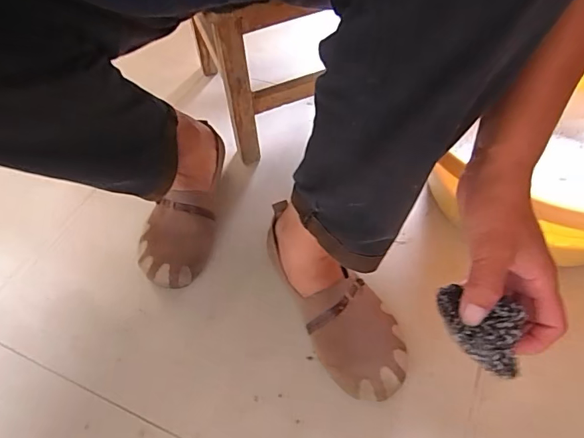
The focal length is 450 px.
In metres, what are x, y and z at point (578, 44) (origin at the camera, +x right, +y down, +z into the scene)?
(0.213, -0.130, 0.331)

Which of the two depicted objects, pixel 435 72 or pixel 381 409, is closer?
pixel 435 72

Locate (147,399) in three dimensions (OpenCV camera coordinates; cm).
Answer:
(-16.2, 20.3, 50.2)

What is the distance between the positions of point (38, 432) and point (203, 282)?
243 mm

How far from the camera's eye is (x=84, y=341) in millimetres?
552

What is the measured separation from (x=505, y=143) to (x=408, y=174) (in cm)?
7.5

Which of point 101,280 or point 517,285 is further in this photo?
point 101,280

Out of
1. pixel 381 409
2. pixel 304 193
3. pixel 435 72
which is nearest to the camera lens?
pixel 435 72

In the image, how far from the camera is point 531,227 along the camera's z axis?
0.32m

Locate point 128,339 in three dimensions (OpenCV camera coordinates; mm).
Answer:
(-202, 148, 553)

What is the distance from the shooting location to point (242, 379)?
1.667ft

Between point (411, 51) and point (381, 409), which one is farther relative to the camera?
point (381, 409)

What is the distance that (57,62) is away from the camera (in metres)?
0.35

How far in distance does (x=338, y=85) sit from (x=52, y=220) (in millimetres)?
524

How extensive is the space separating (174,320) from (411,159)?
1.253 feet

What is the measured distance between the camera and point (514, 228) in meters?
0.31

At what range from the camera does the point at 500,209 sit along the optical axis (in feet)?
1.04

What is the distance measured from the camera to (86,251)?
64.6 centimetres

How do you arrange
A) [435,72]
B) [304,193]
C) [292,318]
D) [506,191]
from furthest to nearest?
[292,318] > [304,193] > [506,191] > [435,72]

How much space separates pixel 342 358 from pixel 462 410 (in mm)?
139

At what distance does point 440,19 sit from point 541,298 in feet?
0.68

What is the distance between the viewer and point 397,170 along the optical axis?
33.1 centimetres

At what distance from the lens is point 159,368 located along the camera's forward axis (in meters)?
0.53
